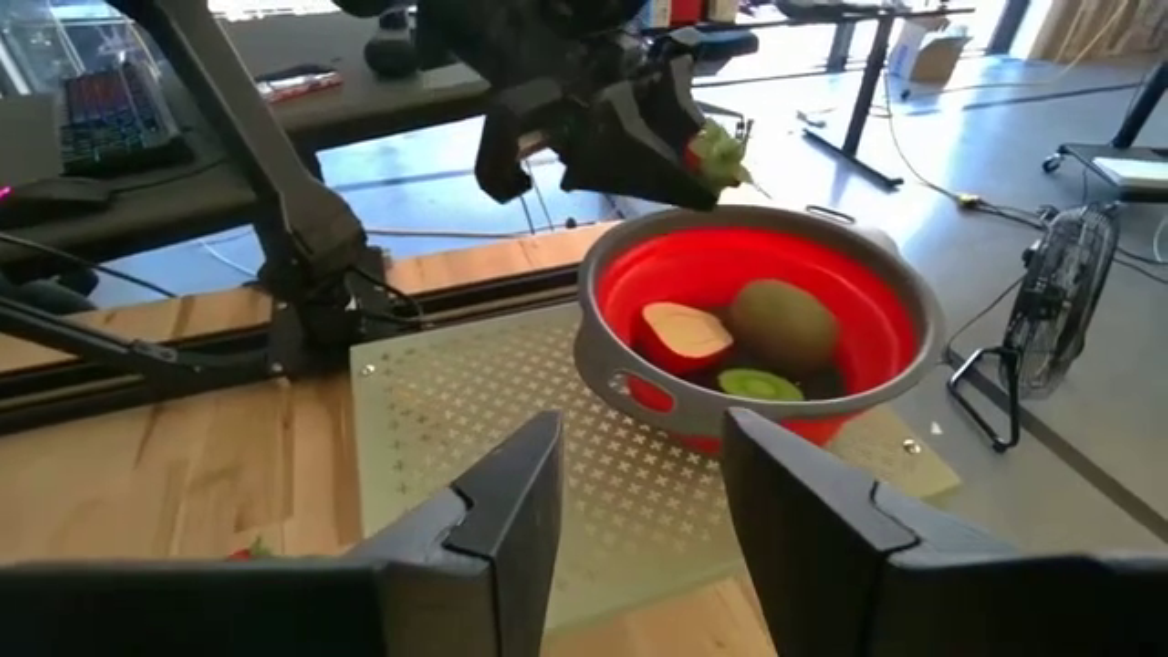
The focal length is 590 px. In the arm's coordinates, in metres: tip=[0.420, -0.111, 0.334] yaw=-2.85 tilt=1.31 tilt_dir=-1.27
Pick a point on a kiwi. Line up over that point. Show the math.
Kiwi: pixel (785, 320)
Spot straight below the gripper: below the image
Error right in the image ≈ 0.105 m
Error up in the image ≈ 0.224 m
Image right, in the arm's axes = (cos(yaw), sin(yaw)) = (cos(-2.85), sin(-2.85)) = (-0.958, -0.287)
Image up, in the arm's axes = (-sin(yaw), cos(yaw)) = (0.287, -0.958)
Move = error right * image right + error up * image up = 0.105 * (-0.958, -0.287) + 0.224 * (0.287, -0.958) = (-0.036, -0.245) m
Goal = tip + move = (0.420, -0.111) + (-0.036, -0.245) = (0.384, -0.356) m
Distance to move = sqrt((-0.036)^2 + (-0.245)^2) = 0.248 m
Lined up before the move (within 0.02 m)? 0.248 >= 0.02, so no
